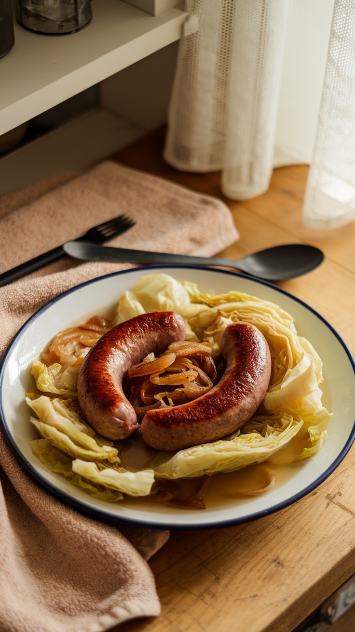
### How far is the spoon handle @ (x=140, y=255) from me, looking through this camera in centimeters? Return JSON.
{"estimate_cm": 77.8}

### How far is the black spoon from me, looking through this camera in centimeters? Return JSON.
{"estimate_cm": 80.7}

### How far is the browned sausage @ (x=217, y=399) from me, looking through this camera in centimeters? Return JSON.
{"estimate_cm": 62.0}

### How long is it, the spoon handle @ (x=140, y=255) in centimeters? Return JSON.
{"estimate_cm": 13.9}

